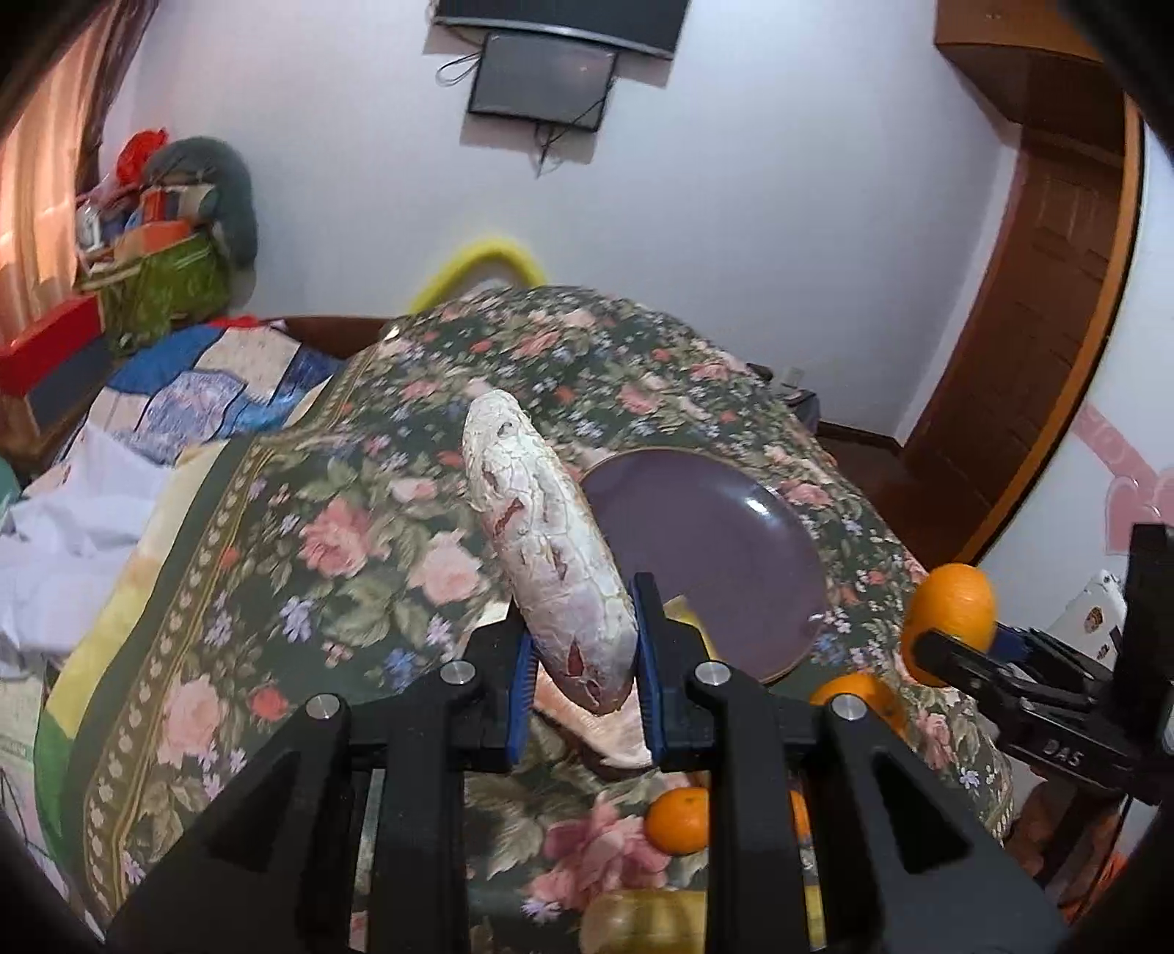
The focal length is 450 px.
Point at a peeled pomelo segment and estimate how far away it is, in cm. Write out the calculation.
Location: (543, 543)
Endpoints: (505, 572), (598, 530)
Size in the image = sqrt((598 - 505)^2 + (572 - 530)^2) = 102 px
Real size ≈ 2.2 cm
Depth = focal length * real size / size in the image = 450 * 2.2 / 102 = 9.7 cm
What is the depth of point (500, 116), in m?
0.98
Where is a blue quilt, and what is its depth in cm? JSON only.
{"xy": [219, 388], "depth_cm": 59.8}
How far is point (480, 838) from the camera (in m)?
0.14
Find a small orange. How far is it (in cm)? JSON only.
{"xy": [678, 817], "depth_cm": 14.4}
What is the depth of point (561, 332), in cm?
56.0
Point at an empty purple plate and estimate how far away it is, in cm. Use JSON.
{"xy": [720, 529], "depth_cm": 32.3}
